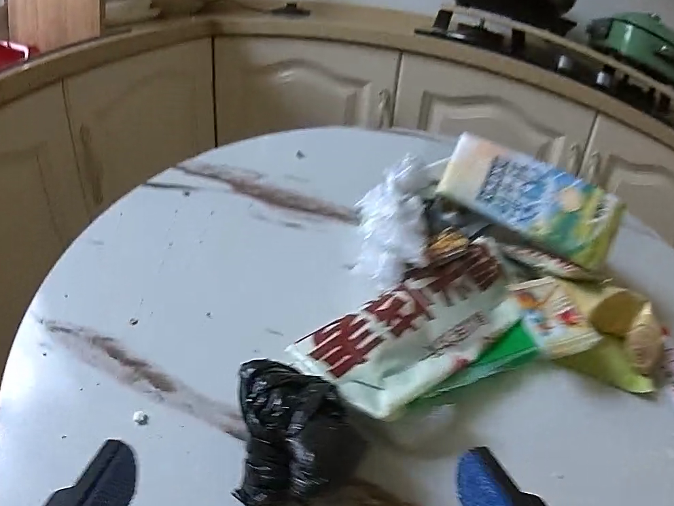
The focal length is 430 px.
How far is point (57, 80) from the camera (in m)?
0.512
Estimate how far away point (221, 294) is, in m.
0.276
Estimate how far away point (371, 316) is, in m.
0.238
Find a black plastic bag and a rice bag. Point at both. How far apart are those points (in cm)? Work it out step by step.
Black plastic bag: pixel (303, 447), depth ≈ 16.8 cm
Rice bag: pixel (386, 352), depth ≈ 22.5 cm
Difference in the image plane ≈ 5.6 cm
Depth difference = 22.5 - 16.8 = 5.7 cm
Straight-line distance = sqrt(difference in the image plane^2 + depth difference^2) = sqrt(5.6^2 + 5.7^2) = 8.0 cm
